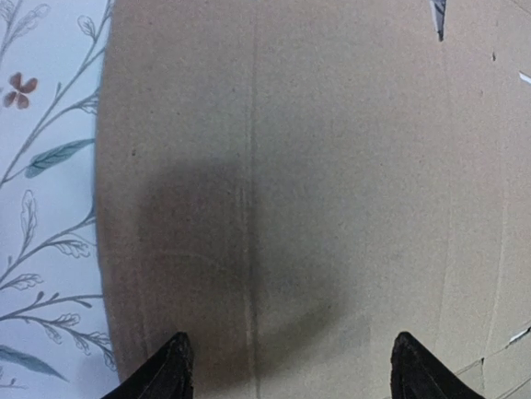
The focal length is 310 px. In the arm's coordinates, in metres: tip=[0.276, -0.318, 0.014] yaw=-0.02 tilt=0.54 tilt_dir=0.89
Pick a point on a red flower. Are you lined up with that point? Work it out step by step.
Red flower: at (28, 88)
Spot straight below the gripper: (279, 334)
Gap right in the picture ≈ -0.090 m
Gap up in the picture ≈ 0.086 m
Picture right, in the arm's axes = (cos(yaw), sin(yaw)) = (cos(-0.02), sin(-0.02)) = (1.000, -0.020)
Picture up, in the arm's axes = (-sin(yaw), cos(yaw)) = (0.020, 1.000)
Move = gap right * picture right + gap up * picture up = -0.090 * (1.000, -0.020) + 0.086 * (0.020, 1.000) = (-0.088, 0.088) m
New position = tip + move = (0.276, -0.318) + (-0.088, 0.088) = (0.188, -0.230) m
Length of the move = sqrt((-0.088)^2 + 0.088^2) = 0.124 m
Lined up (within 0.02 m)? 0.124 >= 0.02, so no
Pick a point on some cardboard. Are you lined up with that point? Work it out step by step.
Cardboard: at (328, 180)
Spot straight below the gripper: (279, 334)
Gap right in the picture ≈ 0.019 m
Gap up in the picture ≈ 0.055 m
Picture right, in the arm's axes = (cos(yaw), sin(yaw)) = (cos(-0.02), sin(-0.02)) = (1.000, -0.020)
Picture up, in the arm's axes = (-sin(yaw), cos(yaw)) = (0.020, 1.000)
Move = gap right * picture right + gap up * picture up = 0.019 * (1.000, -0.020) + 0.055 * (0.020, 1.000) = (0.020, 0.055) m
New position = tip + move = (0.276, -0.318) + (0.020, 0.055) = (0.296, -0.263) m
Length of the move = sqrt(0.020^2 + 0.055^2) = 0.059 m
Lined up (within 0.02 m)? 0.059 >= 0.02, so no
